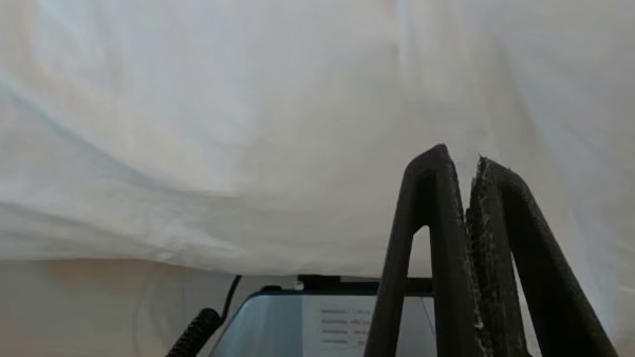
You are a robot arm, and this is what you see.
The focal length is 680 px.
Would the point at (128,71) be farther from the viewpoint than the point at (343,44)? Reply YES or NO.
YES
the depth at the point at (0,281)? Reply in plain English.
Depth: 1.370 m.
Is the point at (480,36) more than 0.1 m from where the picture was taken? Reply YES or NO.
YES
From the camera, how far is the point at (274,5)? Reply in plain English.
0.301 m, roughly.
